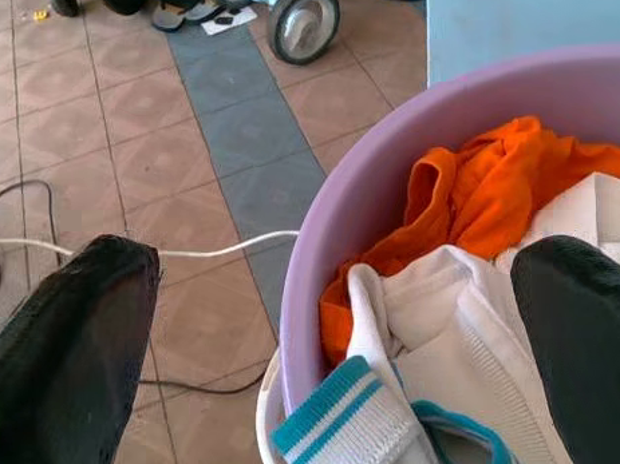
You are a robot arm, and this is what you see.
**Question:** Estimate the distance from the camera to the spot at pixel (229, 118). Report lengths in mm.
**Answer:** 1122 mm

**Question:** How far back from the lens is the spot at pixel (354, 222)? Report lengths in mm.
**Answer:** 262 mm

**Question:** Could you estimate how far the spot at pixel (255, 332) is from the camera? Report lengths in mm.
**Answer:** 882 mm

**Question:** Measure the straight-line distance from the spot at pixel (185, 92) to the spot at pixel (354, 222). Report lengths in mm.
**Answer:** 1007 mm

**Question:** Could you estimate how far the spot at pixel (97, 332) is from the camera? Report lengths in mm.
**Answer:** 73 mm

**Question:** In terms of distance to the camera, which is greater: the spot at pixel (67, 352) or the spot at pixel (489, 459)?
**Answer:** The spot at pixel (489, 459)

